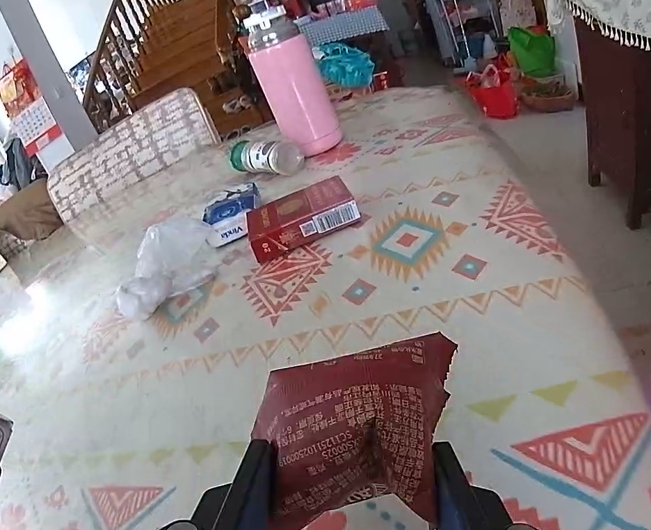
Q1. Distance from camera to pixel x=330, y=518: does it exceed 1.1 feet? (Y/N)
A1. N

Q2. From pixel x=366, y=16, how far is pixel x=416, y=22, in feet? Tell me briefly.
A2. In the real scene, pixel x=366, y=16 and pixel x=416, y=22 are separated by 6.5 feet, point to point.

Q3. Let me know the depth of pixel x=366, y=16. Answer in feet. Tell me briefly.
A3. The camera is separated from pixel x=366, y=16 by 8.2 feet.

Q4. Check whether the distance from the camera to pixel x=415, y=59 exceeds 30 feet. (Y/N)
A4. N

